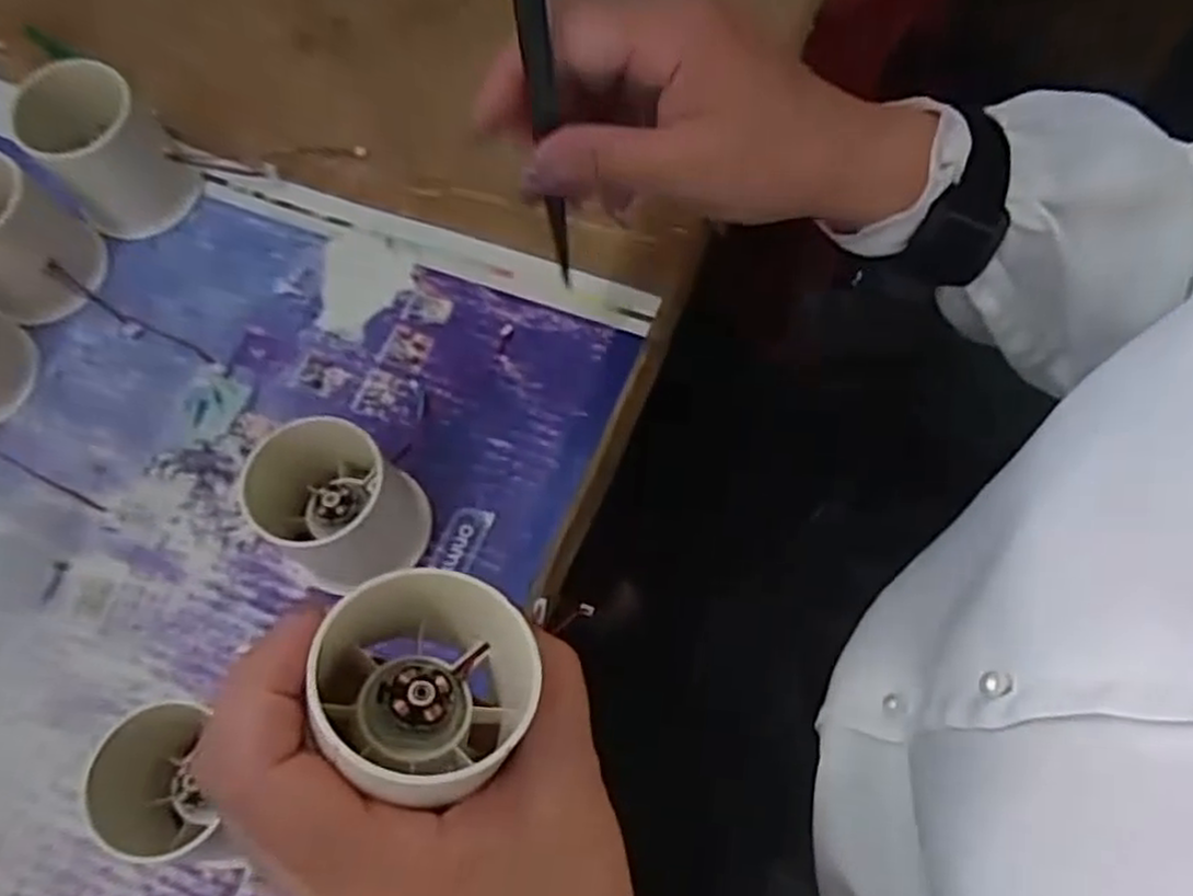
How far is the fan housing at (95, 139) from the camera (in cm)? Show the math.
Edge pixels: (32, 72), (180, 223)
Actual size ≈ 9.4 cm
Apparent size = √((180 − 32)² + (223 − 72)²) = 211 px
Focal length ≈ 820 px
Depth = focal length × actual size / apparent size = 820 × 9.4 / 211 = 36.5 cm
